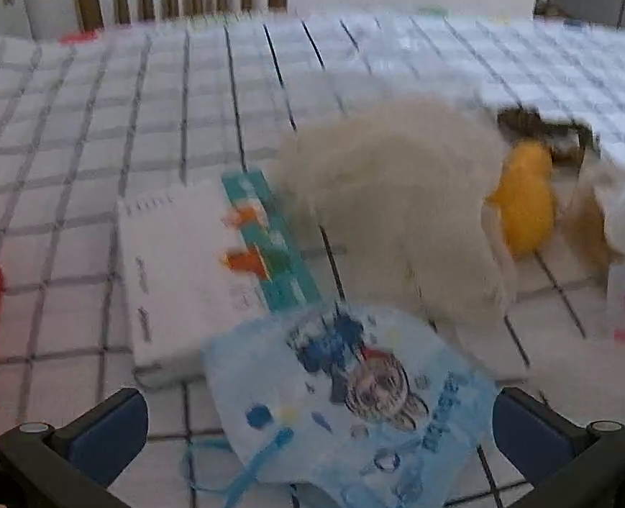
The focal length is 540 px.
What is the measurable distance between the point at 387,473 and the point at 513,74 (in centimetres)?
40.0

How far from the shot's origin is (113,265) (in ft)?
0.901

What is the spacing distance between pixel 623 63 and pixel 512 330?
1.448 ft

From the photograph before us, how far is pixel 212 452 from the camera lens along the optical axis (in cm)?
20.3

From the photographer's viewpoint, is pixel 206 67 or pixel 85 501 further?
pixel 206 67

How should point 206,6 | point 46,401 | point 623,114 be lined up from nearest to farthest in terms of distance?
point 46,401 → point 623,114 → point 206,6

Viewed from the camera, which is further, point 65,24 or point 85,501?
point 65,24

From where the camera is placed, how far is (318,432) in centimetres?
19.7

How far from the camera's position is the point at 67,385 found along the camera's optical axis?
222 millimetres

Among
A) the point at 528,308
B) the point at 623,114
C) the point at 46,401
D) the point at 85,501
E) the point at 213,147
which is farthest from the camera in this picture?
the point at 623,114

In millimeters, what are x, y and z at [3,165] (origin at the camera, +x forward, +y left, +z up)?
(342, 224, 65)

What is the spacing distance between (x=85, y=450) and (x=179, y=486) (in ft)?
0.350

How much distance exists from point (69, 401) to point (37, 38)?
1.139 metres

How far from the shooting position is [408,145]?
26.8 cm

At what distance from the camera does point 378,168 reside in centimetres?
26.0

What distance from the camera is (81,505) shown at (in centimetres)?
6.7

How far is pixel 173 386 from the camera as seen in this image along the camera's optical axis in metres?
0.225

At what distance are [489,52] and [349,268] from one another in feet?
1.095

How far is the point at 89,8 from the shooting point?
99.4 cm

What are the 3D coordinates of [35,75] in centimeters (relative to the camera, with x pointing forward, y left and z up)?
(43.6, 25.9, 16.7)

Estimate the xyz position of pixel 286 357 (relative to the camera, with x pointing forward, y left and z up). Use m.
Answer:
(0.217, 0.011, -0.042)

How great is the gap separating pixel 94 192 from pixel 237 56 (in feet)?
0.672

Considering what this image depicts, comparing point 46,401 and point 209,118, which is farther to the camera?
point 209,118
